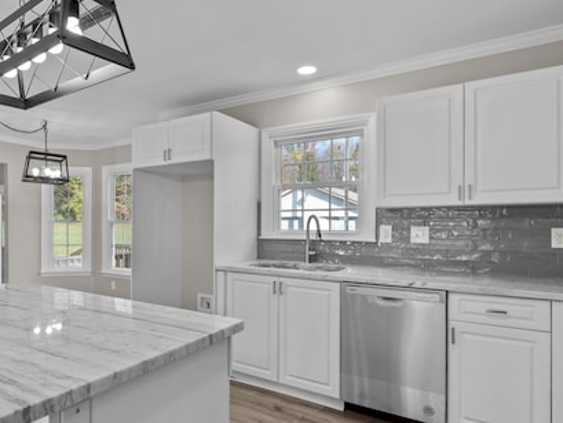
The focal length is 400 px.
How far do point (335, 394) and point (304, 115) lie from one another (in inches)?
91.3

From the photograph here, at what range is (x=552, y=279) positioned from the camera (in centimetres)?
270

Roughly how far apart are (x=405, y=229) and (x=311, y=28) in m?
1.64

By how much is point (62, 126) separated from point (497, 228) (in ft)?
16.1

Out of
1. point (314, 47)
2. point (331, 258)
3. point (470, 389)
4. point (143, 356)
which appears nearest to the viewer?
point (143, 356)

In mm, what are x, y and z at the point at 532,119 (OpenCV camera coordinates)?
(1483, -552, 2565)

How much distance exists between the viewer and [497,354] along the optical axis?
2329 mm

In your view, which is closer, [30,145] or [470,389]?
[470,389]

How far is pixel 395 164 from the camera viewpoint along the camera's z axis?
2956 millimetres

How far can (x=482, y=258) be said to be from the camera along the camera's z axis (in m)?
2.94

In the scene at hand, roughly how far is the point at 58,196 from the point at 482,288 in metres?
5.89

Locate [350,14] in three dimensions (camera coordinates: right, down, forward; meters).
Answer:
(0.40, -1.19, 2.47)

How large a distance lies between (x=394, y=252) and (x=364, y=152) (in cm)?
86

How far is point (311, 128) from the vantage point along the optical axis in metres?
3.56

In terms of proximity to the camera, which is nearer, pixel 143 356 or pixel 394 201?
pixel 143 356

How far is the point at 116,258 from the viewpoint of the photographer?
583 centimetres

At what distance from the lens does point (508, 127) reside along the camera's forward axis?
2.63 meters

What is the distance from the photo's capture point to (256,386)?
10.4 feet

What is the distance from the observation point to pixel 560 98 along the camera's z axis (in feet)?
8.21

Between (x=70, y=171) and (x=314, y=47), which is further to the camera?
(x=70, y=171)

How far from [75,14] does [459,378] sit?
266 centimetres

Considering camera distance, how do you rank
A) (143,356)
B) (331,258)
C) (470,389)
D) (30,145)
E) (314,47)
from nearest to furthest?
(143,356) < (470,389) < (314,47) < (331,258) < (30,145)

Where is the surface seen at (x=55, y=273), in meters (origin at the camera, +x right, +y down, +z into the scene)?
(-3.50, 0.96, 5.76)
